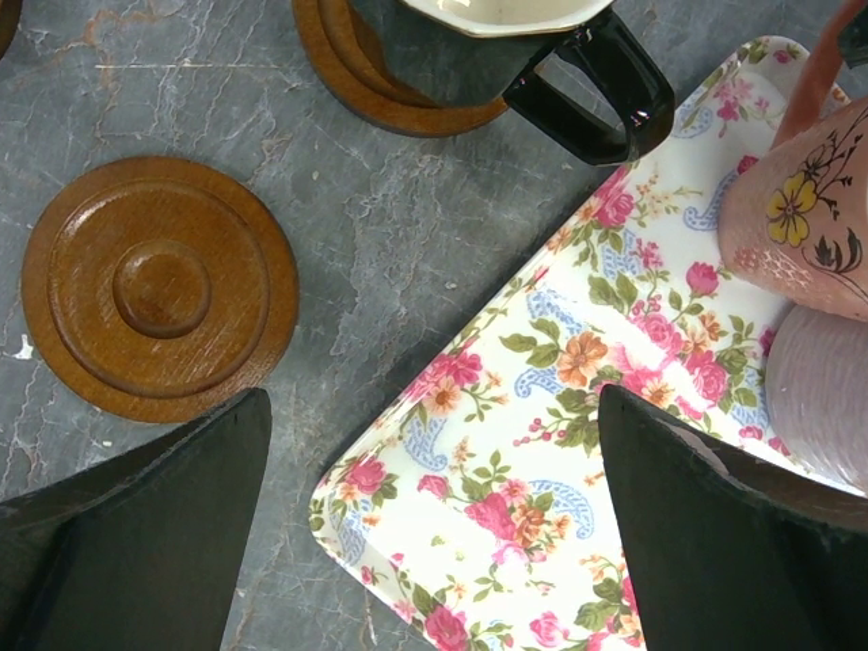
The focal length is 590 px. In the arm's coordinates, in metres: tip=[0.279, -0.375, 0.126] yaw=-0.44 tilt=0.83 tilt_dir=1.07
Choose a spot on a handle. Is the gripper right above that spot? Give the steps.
Handle: at (600, 48)
Going straight down, the gripper lands at: (416, 355)
Gap right in the picture ~ 0.043 m
Gap up in the picture ~ 0.089 m
Picture right, in the arm's axes = (cos(yaw), sin(yaw)) = (cos(-0.44), sin(-0.44)) = (0.905, -0.426)
Picture up, in the arm's axes = (-sin(yaw), cos(yaw)) = (0.426, 0.905)
Move = gap right * picture right + gap up * picture up = 0.043 * (0.905, -0.426) + 0.089 * (0.426, 0.905) = (0.077, 0.062) m
Target = tip + move = (0.279, -0.375) + (0.077, 0.062) = (0.356, -0.313) m
Distance to move = sqrt(0.077**2 + 0.062**2) = 0.099 m
Lined up (within 0.02 m)? 0.099 >= 0.02, so no
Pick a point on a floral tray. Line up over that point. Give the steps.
Floral tray: at (464, 509)
Going straight down, the gripper lands at: (416, 355)
Gap right in the picture ~ 0.021 m
Gap up in the picture ~ -0.071 m
Picture right, in the arm's axes = (cos(yaw), sin(yaw)) = (cos(-0.44), sin(-0.44)) = (0.905, -0.426)
Picture up, in the arm's axes = (-sin(yaw), cos(yaw)) = (0.426, 0.905)
Move = gap right * picture right + gap up * picture up = 0.021 * (0.905, -0.426) + (-0.071) * (0.426, 0.905) = (-0.011, -0.073) m
Target = tip + move = (0.279, -0.375) + (-0.011, -0.073) = (0.268, -0.448) m
Distance to move = sqrt((-0.011)**2 + (-0.073)**2) = 0.074 m
Already lined up (within 0.02 m)? 0.074 >= 0.02, so no
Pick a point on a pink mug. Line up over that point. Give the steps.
Pink mug: at (863, 224)
Going straight down, the gripper lands at: (416, 355)
Gap right in the picture ~ 0.125 m
Gap up in the picture ~ 0.045 m
Picture right, in the arm's axes = (cos(yaw), sin(yaw)) = (cos(-0.44), sin(-0.44)) = (0.905, -0.426)
Picture up, in the arm's axes = (-sin(yaw), cos(yaw)) = (0.426, 0.905)
Move = gap right * picture right + gap up * picture up = 0.125 * (0.905, -0.426) + 0.045 * (0.426, 0.905) = (0.132, -0.013) m
Target = tip + move = (0.279, -0.375) + (0.132, -0.013) = (0.411, -0.388) m
Distance to move = sqrt(0.132**2 + (-0.013)**2) = 0.133 m
Already lined up (within 0.02 m)? 0.133 >= 0.02, so no
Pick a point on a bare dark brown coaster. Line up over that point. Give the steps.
Bare dark brown coaster: at (160, 274)
Going straight down, the gripper lands at: (416, 355)
Gap right in the picture ~ -0.107 m
Gap up in the picture ~ 0.036 m
Picture right, in the arm's axes = (cos(yaw), sin(yaw)) = (cos(-0.44), sin(-0.44)) = (0.905, -0.426)
Picture up, in the arm's axes = (-sin(yaw), cos(yaw)) = (0.426, 0.905)
Move = gap right * picture right + gap up * picture up = -0.107 * (0.905, -0.426) + 0.036 * (0.426, 0.905) = (-0.081, 0.078) m
Target = tip + move = (0.279, -0.375) + (-0.081, 0.078) = (0.198, -0.297) m
Distance to move = sqrt((-0.081)**2 + 0.078**2) = 0.112 m
Already lined up (within 0.02 m)? 0.112 >= 0.02, so no
